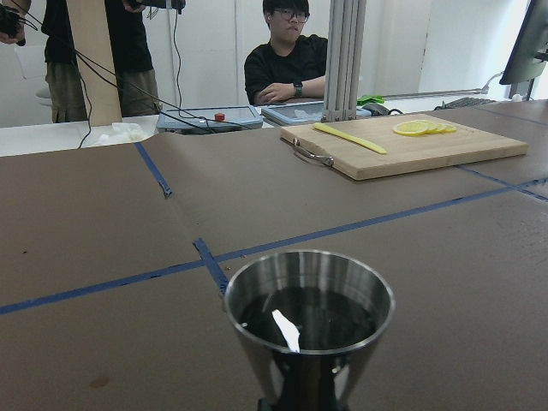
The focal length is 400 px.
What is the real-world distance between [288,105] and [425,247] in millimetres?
1044

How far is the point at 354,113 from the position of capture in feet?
2.641

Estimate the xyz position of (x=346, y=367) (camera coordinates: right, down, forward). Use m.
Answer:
(0.029, 0.064, 0.158)

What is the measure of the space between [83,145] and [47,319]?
32.92 inches

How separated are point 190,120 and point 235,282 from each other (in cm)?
102.6

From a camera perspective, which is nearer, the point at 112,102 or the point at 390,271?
the point at 390,271

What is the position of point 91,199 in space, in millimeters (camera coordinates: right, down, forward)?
(-213, -9, 463)

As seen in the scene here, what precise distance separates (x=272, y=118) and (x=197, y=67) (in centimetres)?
150.0

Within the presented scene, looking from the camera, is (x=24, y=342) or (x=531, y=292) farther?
(x=531, y=292)

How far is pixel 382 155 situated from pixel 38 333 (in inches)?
18.05

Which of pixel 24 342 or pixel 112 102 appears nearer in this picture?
pixel 24 342

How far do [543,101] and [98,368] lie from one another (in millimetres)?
1248

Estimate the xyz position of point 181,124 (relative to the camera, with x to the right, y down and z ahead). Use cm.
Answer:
(-25.4, -22.8, 109.2)

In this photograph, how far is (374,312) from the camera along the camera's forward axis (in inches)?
6.87

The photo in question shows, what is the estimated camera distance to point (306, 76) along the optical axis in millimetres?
1814

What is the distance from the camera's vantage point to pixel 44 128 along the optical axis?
117.1 centimetres

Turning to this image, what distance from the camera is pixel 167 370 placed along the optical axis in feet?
0.784

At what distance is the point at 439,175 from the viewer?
1.798ft

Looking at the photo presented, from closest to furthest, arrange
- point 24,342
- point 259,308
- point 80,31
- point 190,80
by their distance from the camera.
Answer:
point 259,308, point 24,342, point 80,31, point 190,80

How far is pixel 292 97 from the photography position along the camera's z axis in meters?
1.711

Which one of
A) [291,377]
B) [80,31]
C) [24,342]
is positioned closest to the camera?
[291,377]

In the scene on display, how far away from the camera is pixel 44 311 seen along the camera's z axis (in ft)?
0.937

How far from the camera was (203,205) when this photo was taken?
1.474 feet
